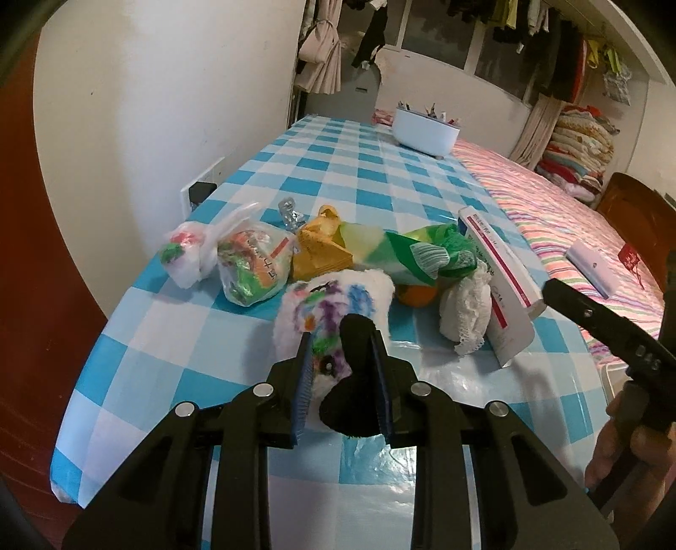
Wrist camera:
- Identify the one closer to the camera: the spot at (304,344) or the spot at (236,373). Tell me briefly.
- Going with the spot at (304,344).
- Looking at this photo, is the spot at (179,99) farther from the camera than the spot at (132,369)?
- Yep
- Depth reading at the spot at (481,229)? Tell me briefly.
- Approximately 22.7 cm.
- Which of these is closer to the viewer: the spot at (409,263) or the spot at (344,167)? Tell me briefly.
- Pretty sure it's the spot at (409,263).
